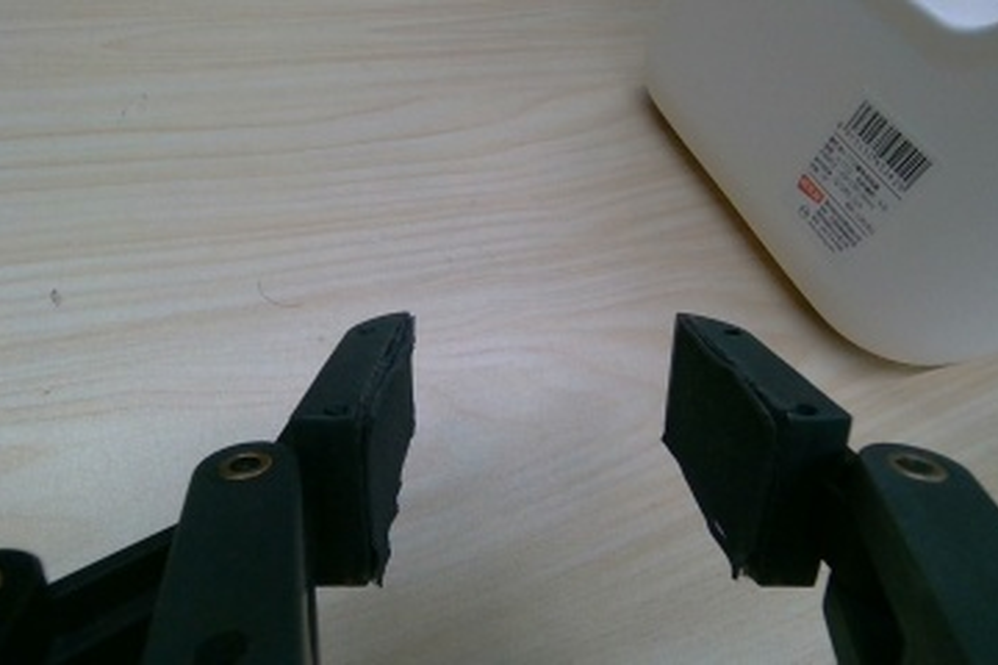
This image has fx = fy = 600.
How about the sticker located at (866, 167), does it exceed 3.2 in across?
no
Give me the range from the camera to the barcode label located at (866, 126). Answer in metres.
0.151 m
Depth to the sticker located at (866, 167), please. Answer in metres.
0.153 m
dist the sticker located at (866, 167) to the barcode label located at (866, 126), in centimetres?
1.0 cm
